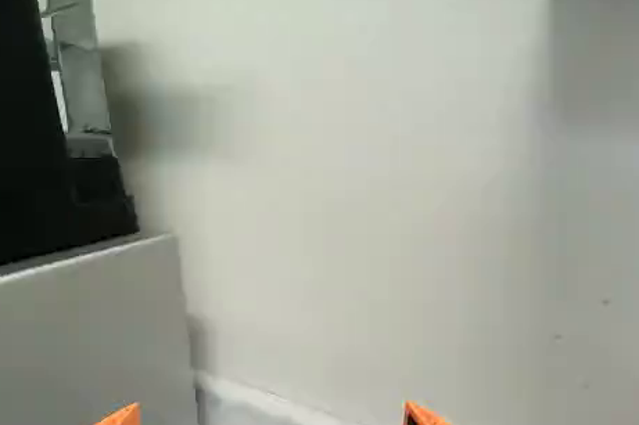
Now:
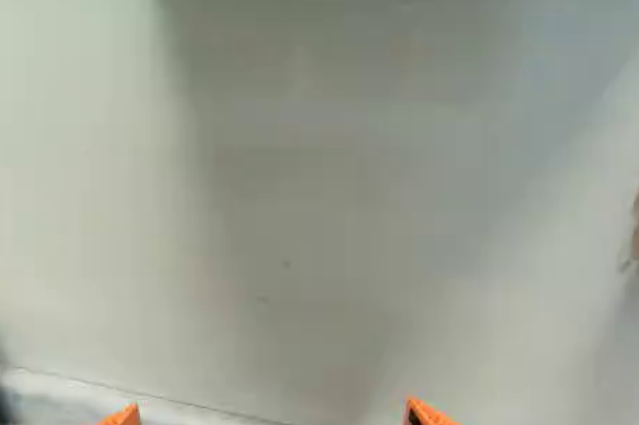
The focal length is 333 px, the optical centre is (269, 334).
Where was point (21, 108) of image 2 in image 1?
[343, 142]
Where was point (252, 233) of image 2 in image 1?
[573, 269]
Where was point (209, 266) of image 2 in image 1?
[498, 300]
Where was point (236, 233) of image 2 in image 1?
[550, 268]
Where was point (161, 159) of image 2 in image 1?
[486, 191]
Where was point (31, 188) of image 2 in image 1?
[319, 214]
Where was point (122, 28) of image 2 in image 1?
[494, 70]
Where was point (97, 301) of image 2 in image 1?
[341, 323]
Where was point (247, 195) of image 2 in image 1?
[582, 231]
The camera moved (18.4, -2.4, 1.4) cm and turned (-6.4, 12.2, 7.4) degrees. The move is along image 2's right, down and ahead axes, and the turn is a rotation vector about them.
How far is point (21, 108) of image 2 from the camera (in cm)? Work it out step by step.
Same point in image 1: (343, 142)
Lens distortion: small
Corrected for the turn = (343, 142) rotated by (6.4, -12.2, -7.4) degrees = (245, 89)
Shift in x = 245 − 21 = 224 px
Pixels from centre = 245 − 269 = -24 px
Depth = (focal length × move right − pixels from centre × move ahead) / shift = (333 × 18.4 − (-24) × 1.4) / 224 = (6127.2 − (-33.6)) / 224 = 6160.8 / 224 = 27.5 cm
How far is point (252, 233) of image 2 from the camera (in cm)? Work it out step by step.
Same point in image 1: (573, 269)
Lens distortion: small
Corrected for the turn = (573, 269) rotated by (6.4, -12.2, -7.4) degrees = (459, 212)
Shift in x = 459 − 252 = 207 px
Pixels from centre = 459 − 269 = 190 px
Depth = (focal length × move right − pixels from centre × move ahead) / shift = (333 × 18.4 − 190 × 1.4) / 207 = (6127.2 − 266) / 207 = 5861.2 / 207 = 28.3 cm
